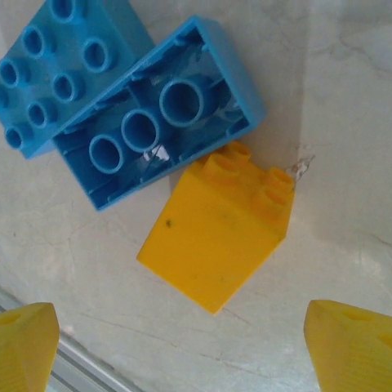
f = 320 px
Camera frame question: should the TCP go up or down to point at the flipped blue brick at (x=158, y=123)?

Up.

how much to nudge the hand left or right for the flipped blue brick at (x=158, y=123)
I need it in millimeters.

Left: 6 millimeters.

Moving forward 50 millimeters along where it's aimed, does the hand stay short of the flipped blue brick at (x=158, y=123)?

No.

